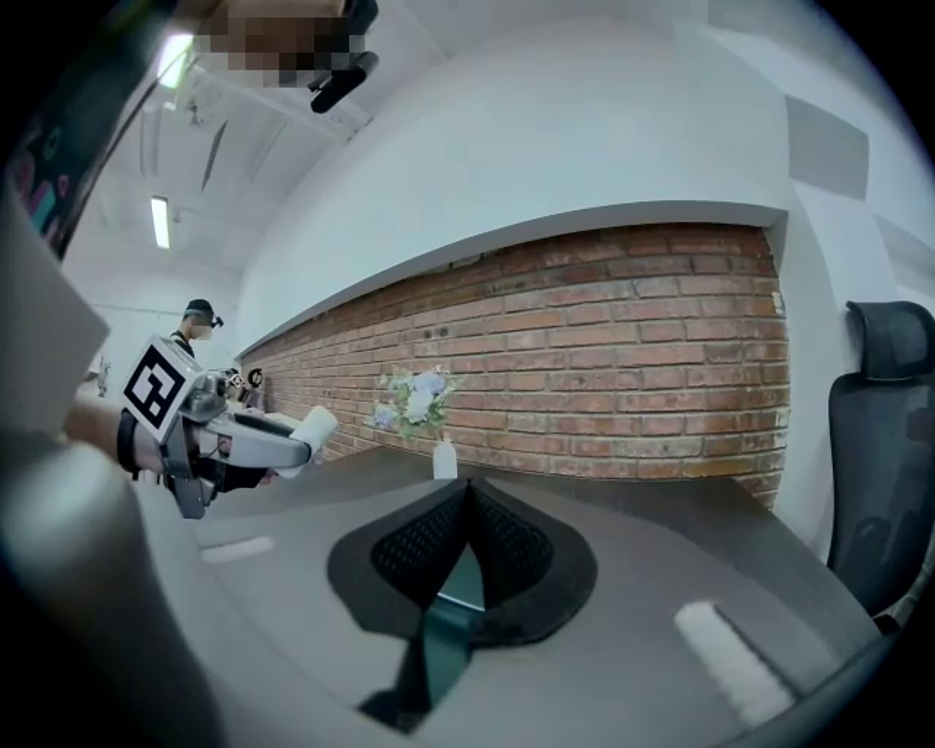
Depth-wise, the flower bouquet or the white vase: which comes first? The flower bouquet.
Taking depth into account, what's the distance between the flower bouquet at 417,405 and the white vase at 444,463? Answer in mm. Approximately 182mm.
